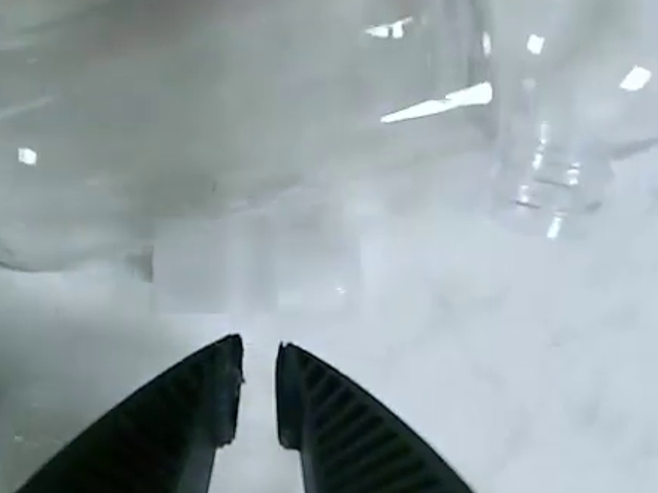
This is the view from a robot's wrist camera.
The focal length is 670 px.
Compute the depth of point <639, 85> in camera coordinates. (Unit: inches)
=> ~5.7 inches
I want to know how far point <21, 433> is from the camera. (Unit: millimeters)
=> ~168 millimeters
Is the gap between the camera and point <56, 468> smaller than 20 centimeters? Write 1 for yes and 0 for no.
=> 1
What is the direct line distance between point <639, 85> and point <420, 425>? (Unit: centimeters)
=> ~9.2 centimeters
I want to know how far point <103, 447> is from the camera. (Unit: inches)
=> ~4.0 inches
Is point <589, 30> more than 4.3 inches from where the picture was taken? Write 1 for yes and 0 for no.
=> 1
